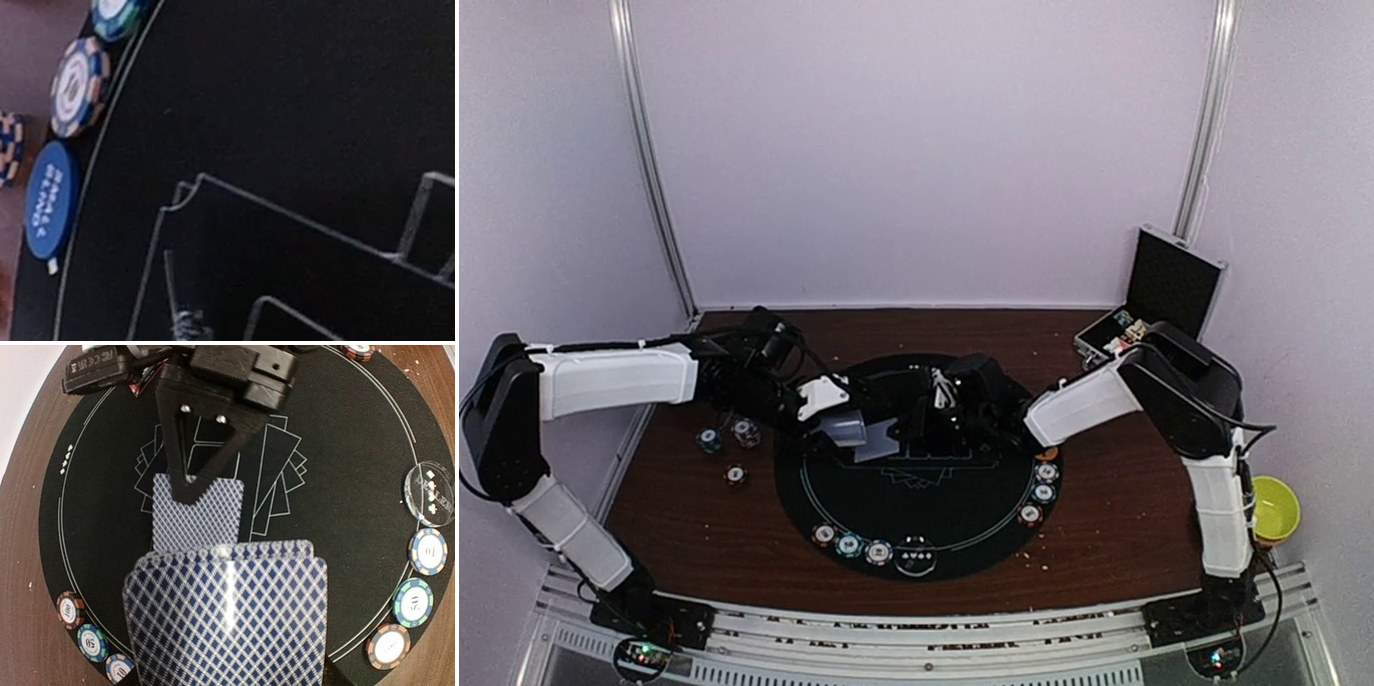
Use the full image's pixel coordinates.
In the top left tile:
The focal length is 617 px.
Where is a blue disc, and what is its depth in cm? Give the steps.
Position in the image: (50, 200)
Endpoints: (43, 263), (59, 140)
Apparent size = √((59 − 43)² + (263 − 140)²) = 124 px
Physical size ≈ 5.0 cm
Distance from the camera = focal length × physical size / apparent size = 617 × 5.0 / 124 = 24.9 cm
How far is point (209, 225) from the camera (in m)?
0.16
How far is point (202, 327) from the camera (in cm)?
15.9
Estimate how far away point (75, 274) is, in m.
0.23
